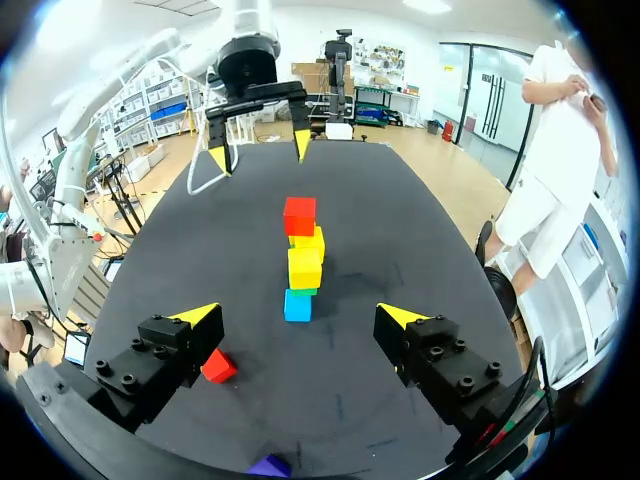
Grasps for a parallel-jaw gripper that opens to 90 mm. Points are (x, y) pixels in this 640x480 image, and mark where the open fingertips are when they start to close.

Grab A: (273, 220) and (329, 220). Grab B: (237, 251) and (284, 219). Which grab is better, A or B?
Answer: A

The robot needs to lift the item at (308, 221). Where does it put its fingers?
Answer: [[271, 238], [337, 241]]

